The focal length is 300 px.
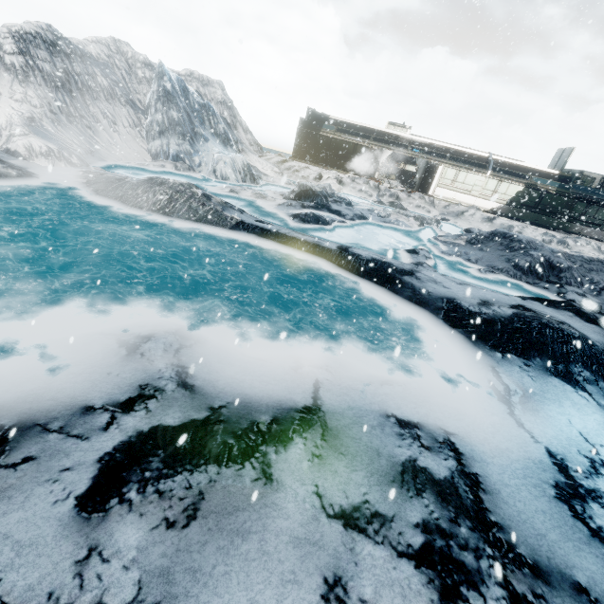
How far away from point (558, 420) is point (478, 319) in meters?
2.92

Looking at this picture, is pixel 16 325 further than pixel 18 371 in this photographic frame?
Yes

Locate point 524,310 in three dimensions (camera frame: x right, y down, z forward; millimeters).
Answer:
(6001, 226, 8163)

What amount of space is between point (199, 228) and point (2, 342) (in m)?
6.41

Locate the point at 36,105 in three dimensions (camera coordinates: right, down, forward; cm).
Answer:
(-1183, -875, 1352)

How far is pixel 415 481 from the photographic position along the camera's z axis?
11.3 feet

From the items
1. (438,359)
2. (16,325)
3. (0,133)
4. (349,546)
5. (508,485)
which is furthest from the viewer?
(0,133)

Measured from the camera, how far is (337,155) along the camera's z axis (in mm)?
29560

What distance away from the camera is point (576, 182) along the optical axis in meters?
26.6

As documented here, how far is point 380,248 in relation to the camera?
13.2 m

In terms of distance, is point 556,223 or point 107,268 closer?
point 107,268

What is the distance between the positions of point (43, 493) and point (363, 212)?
18275mm

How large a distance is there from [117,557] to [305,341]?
412 cm

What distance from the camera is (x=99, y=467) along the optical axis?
2.82 metres

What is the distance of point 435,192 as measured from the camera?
28.3 metres

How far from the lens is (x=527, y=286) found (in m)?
12.6

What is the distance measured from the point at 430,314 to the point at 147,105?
72.0 ft

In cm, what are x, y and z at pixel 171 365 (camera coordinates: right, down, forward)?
(-190, 92, 441)

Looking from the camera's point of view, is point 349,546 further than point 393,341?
No

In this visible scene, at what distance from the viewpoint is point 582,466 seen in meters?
4.34

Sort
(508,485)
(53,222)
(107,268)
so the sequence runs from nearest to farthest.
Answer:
1. (508,485)
2. (107,268)
3. (53,222)

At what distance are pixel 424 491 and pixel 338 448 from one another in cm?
100

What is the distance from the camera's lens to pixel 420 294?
28.2 feet
